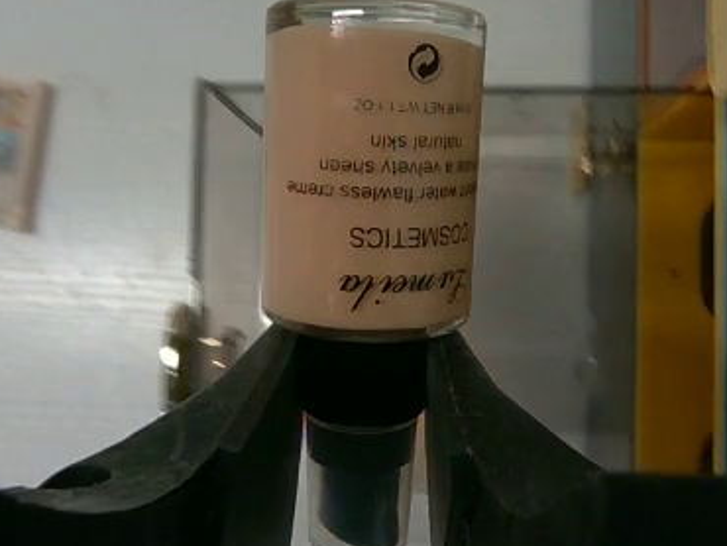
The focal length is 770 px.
What is the depth value of the spot at pixel (338, 59) in centimeters? Round it. Answer in JSON.

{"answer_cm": 11}

What is the depth value of the spot at pixel (690, 222) in centimeters? Round it. Answer in JSON.

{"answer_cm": 25}

What is the depth value of the spot at pixel (661, 444) in centimeters? Round it. Answer in JSON.

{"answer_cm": 25}

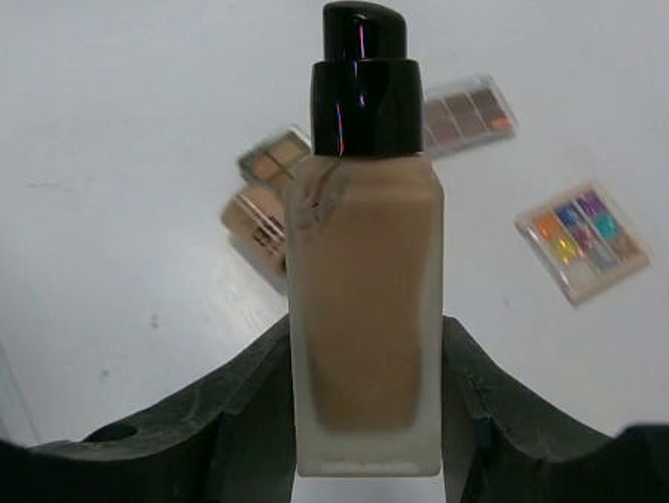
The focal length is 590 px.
What is the depth value of the spot at pixel (531, 448) in centimeters? Round it. Answer in JSON.

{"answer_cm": 7}

What is the depth value of the spot at pixel (82, 185) in centimeters? Round it. Answer in JSON.

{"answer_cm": 41}

What is the depth value of the spot at pixel (367, 371) in centimeters? Round it. Answer in JSON.

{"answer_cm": 12}

